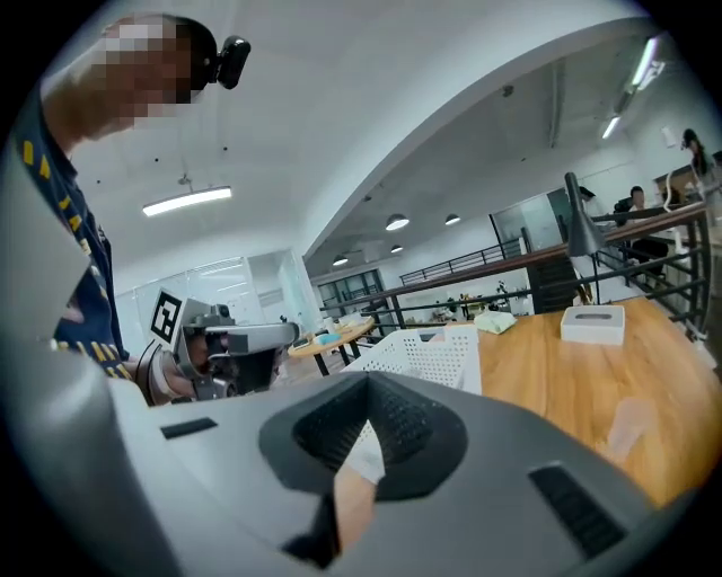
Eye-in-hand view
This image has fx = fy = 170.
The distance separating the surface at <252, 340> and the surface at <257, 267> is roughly 12.4 feet.
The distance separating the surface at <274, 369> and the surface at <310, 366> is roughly 10.4 feet.
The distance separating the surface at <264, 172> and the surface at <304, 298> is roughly 8.1 feet.
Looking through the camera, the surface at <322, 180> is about 7.3 feet away.
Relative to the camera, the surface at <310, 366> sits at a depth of 9.5 feet.
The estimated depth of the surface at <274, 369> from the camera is 0.7 feet.
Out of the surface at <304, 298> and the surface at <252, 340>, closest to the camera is the surface at <252, 340>.
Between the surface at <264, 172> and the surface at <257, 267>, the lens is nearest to the surface at <264, 172>.
